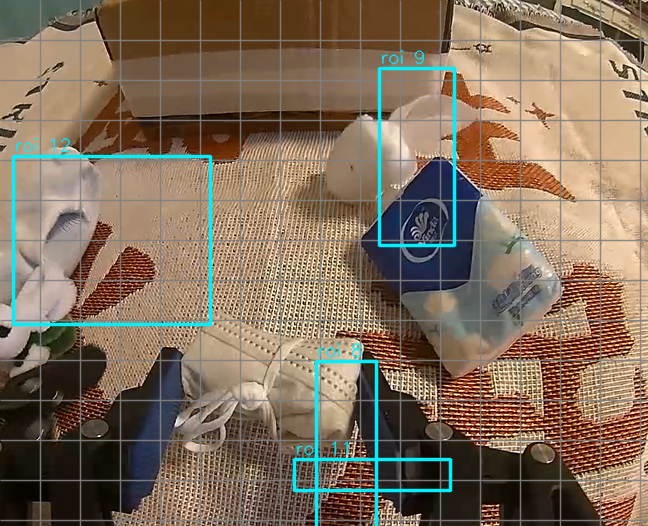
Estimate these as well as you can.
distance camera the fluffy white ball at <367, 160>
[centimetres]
about 16.0 cm
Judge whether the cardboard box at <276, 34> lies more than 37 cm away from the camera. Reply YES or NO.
NO
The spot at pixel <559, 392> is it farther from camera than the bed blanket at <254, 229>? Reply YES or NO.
NO
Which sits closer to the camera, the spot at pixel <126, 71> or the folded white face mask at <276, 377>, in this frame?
the folded white face mask at <276, 377>
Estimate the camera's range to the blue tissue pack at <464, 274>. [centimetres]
about 12.5 cm
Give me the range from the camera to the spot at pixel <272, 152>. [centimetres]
about 22.1 cm
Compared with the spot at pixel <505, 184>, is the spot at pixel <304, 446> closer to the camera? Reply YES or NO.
YES
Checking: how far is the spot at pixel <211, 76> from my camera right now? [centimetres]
about 19.7 cm
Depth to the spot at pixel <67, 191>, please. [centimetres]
about 16.0 cm
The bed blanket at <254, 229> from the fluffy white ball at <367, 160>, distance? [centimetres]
about 6.5 cm
